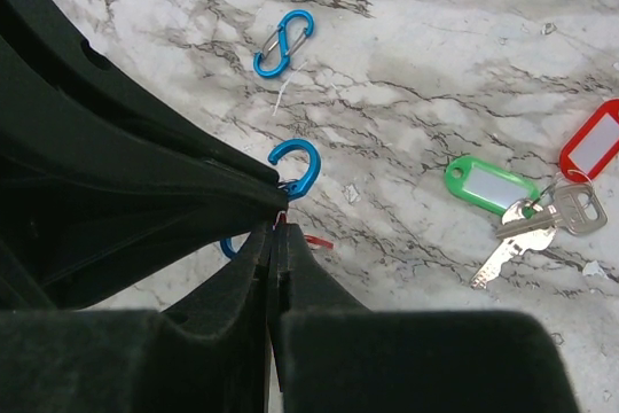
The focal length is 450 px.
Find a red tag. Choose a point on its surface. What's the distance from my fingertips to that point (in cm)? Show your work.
Where the fingertips would meet: at (276, 229), depth ~ 14.9 cm
Red tag: at (611, 125), depth ~ 22.3 cm
Forward = object depth - fingertip depth = 22.3 - 14.9 = 7.4 cm
Right of the fingertips ~ 16.4 cm
Down from the fingertips ~ -4.3 cm
Distance = sqrt(forward**2 + right**2 + down**2) = sqrt(7.4**2 + 16.4**2 + (-4.3)**2) = 18.5 cm
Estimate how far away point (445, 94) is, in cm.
25.7
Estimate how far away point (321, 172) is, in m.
0.264
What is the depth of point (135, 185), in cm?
10.3
